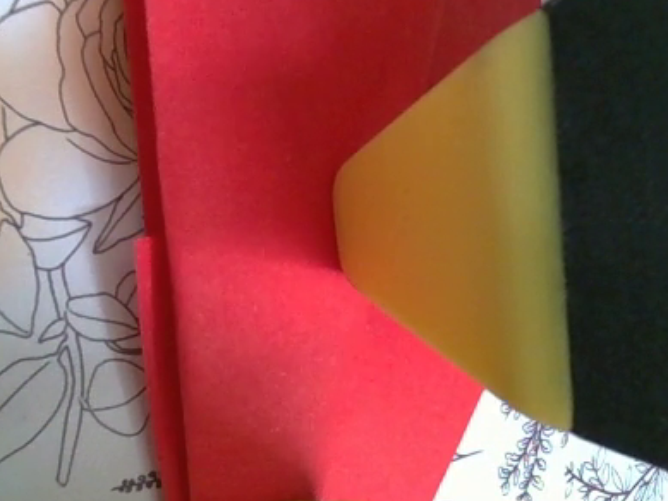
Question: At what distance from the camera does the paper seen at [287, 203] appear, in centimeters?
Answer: 9.3 centimeters

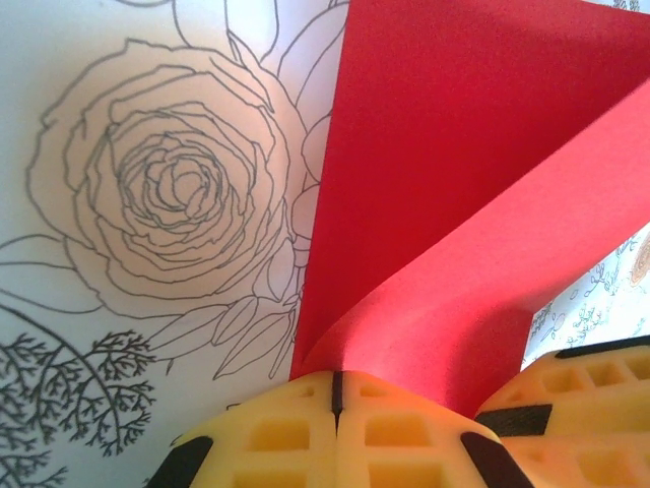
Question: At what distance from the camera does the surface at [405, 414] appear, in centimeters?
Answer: 7.0 centimeters

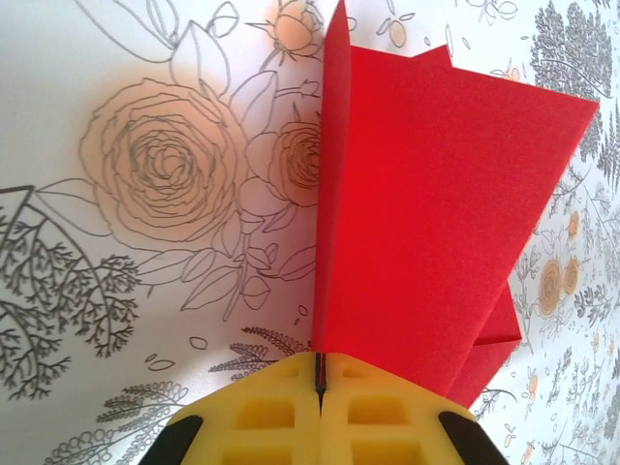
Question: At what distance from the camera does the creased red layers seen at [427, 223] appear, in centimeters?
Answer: 10.5 centimeters

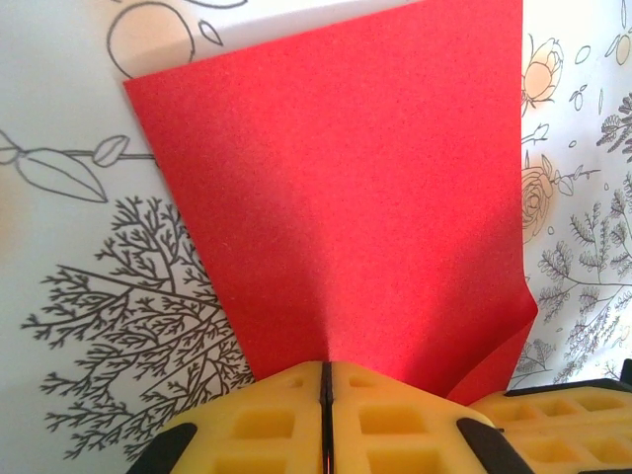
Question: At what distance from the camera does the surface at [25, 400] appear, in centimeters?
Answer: 6.2 centimeters

